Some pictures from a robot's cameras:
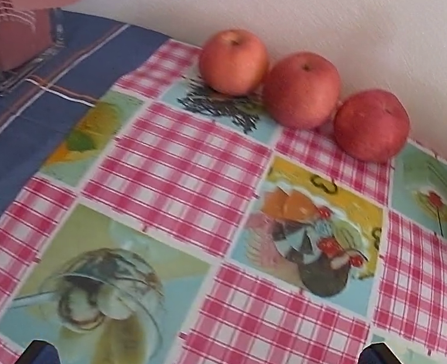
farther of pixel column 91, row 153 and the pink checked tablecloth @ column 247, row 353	pixel column 91, row 153
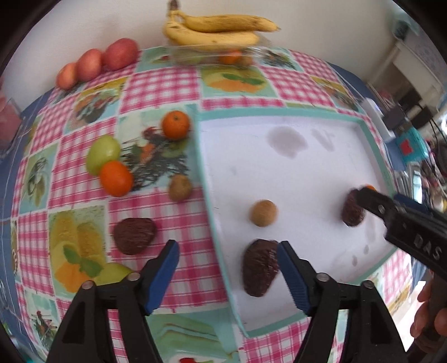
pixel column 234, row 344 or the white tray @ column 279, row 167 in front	pixel column 234, row 344
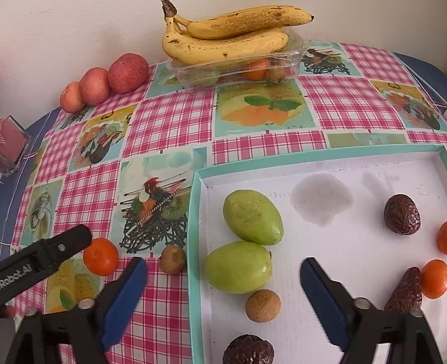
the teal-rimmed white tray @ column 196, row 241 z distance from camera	17 centimeters
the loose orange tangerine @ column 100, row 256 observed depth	17 centimeters
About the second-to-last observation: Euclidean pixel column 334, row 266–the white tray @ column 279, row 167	14 centimeters
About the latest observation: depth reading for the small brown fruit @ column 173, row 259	17 centimeters
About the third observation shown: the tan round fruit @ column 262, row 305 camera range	13 centimeters
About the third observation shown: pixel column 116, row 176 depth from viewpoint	25 centimeters
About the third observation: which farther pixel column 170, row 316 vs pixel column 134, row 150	pixel column 134, row 150
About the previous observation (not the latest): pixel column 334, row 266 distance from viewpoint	17 centimeters
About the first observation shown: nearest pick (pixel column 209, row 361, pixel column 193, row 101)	pixel column 209, row 361
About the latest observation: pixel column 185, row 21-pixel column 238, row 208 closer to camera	pixel column 238, row 208
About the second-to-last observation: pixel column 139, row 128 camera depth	19 centimeters
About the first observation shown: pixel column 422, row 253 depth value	30 centimeters
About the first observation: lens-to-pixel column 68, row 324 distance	21 centimeters
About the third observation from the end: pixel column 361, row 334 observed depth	24 centimeters
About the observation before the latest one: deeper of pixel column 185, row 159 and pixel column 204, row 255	pixel column 185, row 159
